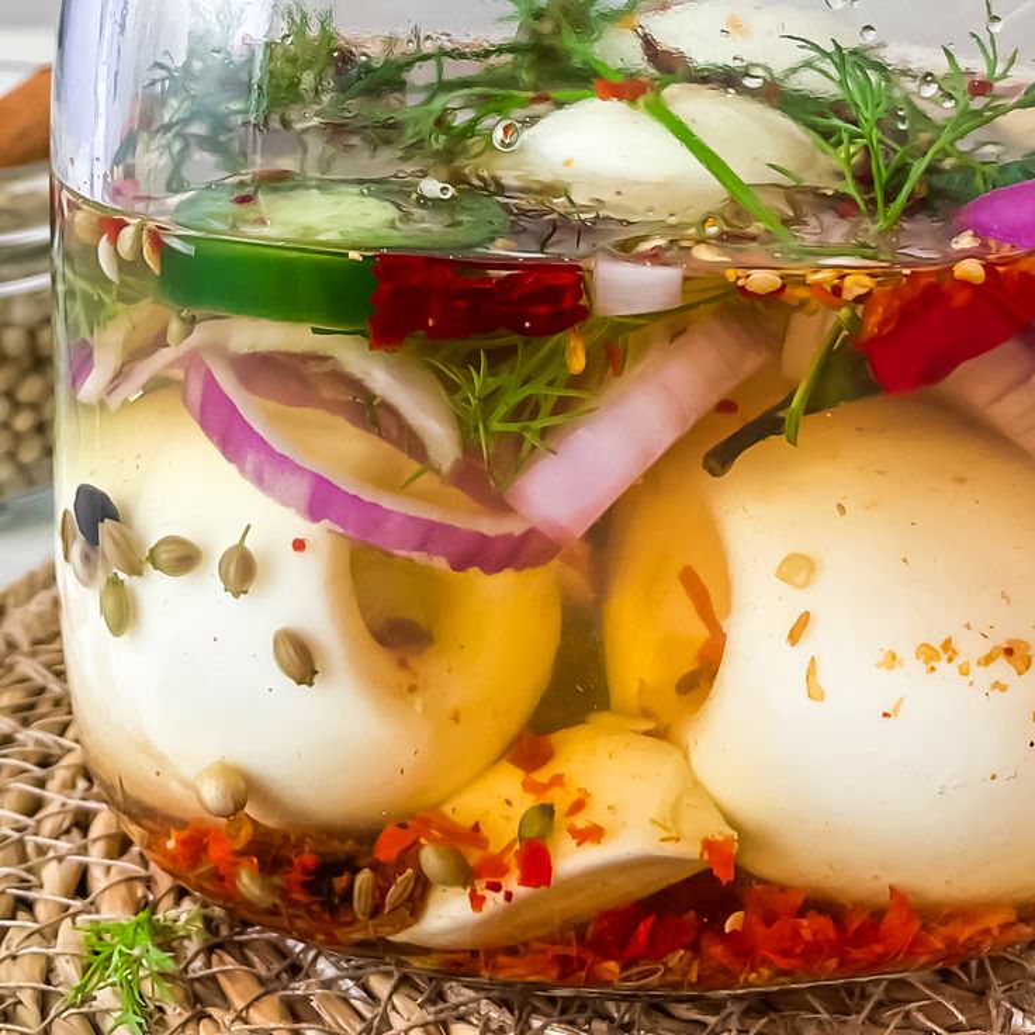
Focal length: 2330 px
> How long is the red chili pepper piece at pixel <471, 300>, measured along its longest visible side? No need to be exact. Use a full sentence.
The span of the red chili pepper piece at pixel <471, 300> along its longest direction is 19 mm.
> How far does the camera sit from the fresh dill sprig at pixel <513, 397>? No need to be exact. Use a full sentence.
From the look of it, the fresh dill sprig at pixel <513, 397> is 214 mm from the camera.
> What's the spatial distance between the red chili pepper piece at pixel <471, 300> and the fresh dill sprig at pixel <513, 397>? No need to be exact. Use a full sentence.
Measured point to point, the red chili pepper piece at pixel <471, 300> and the fresh dill sprig at pixel <513, 397> are 10 mm apart.
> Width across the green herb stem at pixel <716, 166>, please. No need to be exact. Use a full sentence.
The real width of the green herb stem at pixel <716, 166> is roughly 2 mm.
